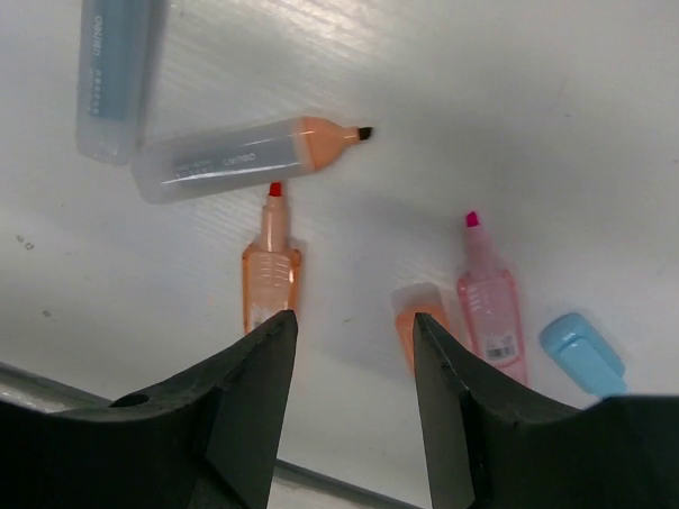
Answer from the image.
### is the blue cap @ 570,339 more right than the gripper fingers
yes

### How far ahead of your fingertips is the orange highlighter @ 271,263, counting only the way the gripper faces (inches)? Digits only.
1.9

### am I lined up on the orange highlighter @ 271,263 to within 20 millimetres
no

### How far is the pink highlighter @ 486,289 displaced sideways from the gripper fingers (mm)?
59 right

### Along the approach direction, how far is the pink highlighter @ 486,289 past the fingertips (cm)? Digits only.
4.1

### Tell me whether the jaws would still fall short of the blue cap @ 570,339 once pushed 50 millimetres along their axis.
no

